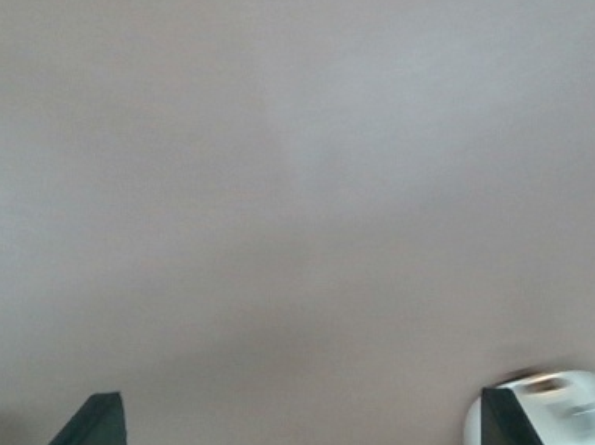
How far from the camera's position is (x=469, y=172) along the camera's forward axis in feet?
1.897

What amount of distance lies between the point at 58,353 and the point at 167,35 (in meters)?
0.335

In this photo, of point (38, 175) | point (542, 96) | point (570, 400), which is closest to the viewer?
point (570, 400)

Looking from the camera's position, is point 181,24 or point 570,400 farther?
point 181,24

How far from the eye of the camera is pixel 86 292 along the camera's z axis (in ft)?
2.043

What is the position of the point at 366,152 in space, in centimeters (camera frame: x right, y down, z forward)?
(6.8, -6.9, 58.5)

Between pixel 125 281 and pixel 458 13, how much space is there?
1.380 feet

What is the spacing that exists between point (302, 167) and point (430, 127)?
0.131 metres

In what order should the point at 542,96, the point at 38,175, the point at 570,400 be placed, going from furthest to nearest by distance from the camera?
the point at 38,175
the point at 542,96
the point at 570,400

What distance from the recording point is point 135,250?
0.613m

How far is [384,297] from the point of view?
23.59 inches

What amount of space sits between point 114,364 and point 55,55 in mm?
310

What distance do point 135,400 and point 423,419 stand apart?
29.0 centimetres

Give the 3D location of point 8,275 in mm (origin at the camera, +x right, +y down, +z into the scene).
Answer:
(-286, 52, 626)

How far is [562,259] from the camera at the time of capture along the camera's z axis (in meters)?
0.582

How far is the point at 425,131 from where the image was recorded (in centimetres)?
57.7

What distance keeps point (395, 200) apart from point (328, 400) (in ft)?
0.692

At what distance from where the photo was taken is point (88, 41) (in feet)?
1.938

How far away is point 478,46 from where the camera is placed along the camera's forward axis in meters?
0.566

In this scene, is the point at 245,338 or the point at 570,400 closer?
the point at 570,400

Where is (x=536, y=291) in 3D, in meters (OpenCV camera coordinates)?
(0.237, 0.068, 0.587)

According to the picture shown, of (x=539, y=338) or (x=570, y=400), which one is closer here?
(x=570, y=400)

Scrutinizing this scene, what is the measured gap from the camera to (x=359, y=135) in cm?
58.4
